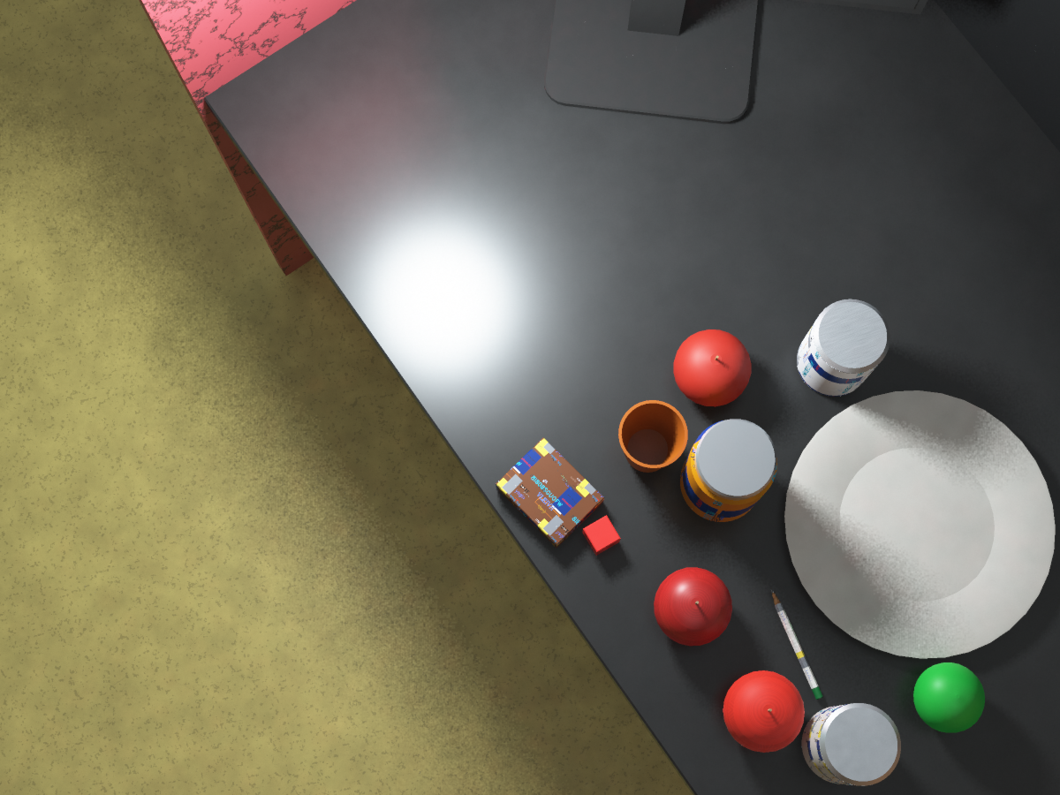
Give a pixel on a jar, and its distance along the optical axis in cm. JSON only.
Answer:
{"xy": [728, 470], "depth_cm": 147.2}

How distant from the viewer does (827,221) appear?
1.670 m

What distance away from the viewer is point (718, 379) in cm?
156.3

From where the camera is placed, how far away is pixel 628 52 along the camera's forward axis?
1702 mm

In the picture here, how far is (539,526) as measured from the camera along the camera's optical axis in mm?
1574

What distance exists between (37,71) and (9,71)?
0.043 metres

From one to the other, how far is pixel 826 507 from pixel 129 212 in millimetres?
1221

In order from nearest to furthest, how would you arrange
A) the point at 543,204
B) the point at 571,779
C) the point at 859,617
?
1. the point at 859,617
2. the point at 543,204
3. the point at 571,779

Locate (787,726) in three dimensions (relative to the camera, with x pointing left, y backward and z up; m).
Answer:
(-0.242, -1.493, -0.309)

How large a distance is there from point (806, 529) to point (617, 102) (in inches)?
19.38

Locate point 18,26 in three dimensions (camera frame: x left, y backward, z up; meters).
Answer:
(0.774, -2.406, 0.562)

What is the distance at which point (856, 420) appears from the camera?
1.609 m

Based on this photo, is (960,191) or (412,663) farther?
(412,663)

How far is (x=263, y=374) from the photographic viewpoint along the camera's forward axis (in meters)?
2.287

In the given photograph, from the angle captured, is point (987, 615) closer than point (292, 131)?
Yes

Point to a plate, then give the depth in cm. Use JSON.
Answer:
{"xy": [919, 524], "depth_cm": 159.6}

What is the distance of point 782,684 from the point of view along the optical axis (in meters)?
1.506

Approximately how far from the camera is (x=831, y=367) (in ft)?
5.018

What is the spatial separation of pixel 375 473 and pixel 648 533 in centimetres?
73.8
